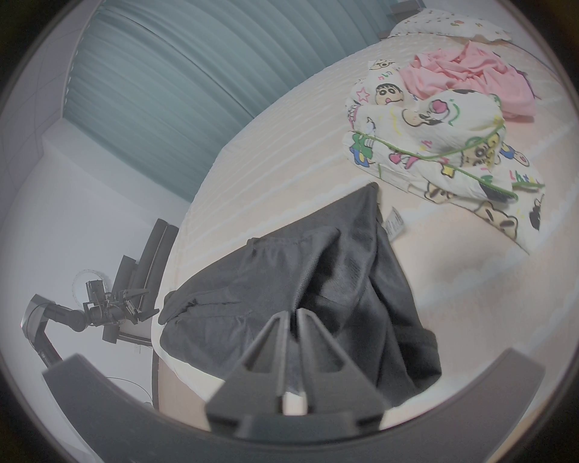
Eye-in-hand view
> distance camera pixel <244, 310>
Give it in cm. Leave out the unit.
18.0
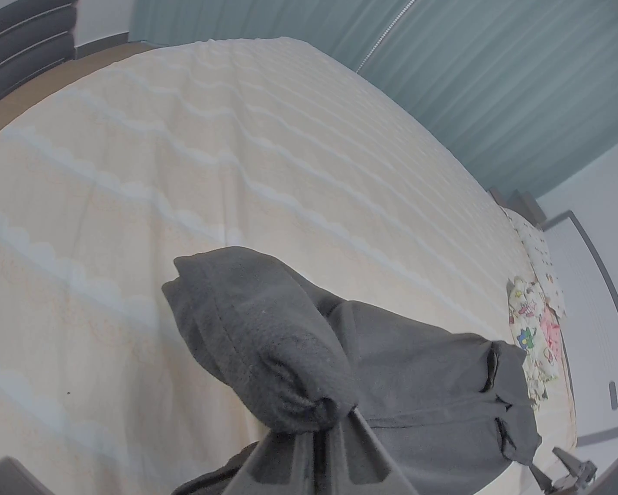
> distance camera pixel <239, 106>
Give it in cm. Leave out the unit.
27.1
